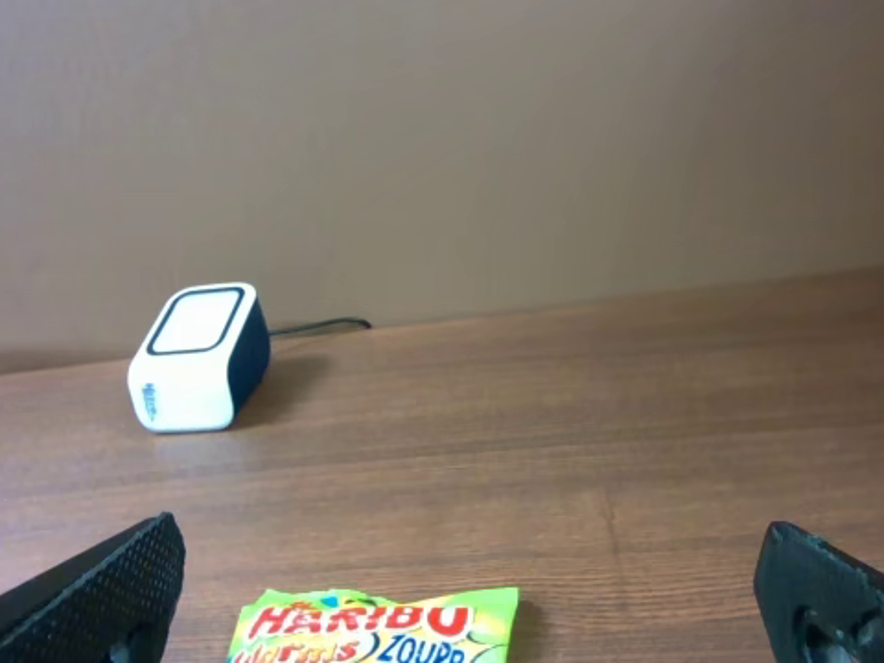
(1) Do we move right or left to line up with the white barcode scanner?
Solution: Left
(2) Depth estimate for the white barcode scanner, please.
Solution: About 482 millimeters
